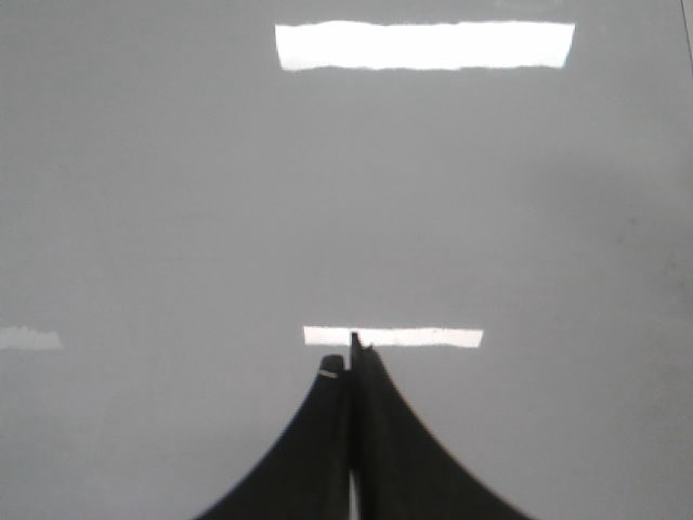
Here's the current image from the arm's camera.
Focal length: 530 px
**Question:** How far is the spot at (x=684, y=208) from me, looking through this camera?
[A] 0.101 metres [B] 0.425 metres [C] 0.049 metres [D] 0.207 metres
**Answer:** B

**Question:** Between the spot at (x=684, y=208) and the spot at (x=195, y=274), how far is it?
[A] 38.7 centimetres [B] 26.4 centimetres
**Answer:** A

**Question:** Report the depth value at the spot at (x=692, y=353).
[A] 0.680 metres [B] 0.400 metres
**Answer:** B

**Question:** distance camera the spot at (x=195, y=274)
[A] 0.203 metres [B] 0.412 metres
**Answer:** B

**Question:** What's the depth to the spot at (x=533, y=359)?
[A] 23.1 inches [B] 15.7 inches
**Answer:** B

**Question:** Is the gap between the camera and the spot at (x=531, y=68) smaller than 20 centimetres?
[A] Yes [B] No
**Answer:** B

